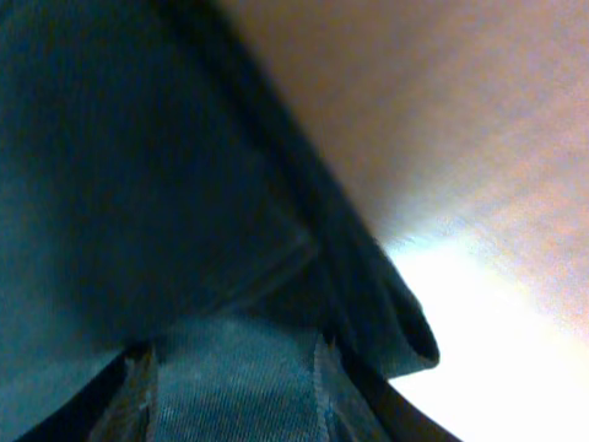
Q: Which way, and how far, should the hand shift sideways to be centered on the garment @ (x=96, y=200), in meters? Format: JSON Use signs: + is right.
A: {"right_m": -0.030}
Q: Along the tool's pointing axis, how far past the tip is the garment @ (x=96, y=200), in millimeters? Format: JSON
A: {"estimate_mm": 8}
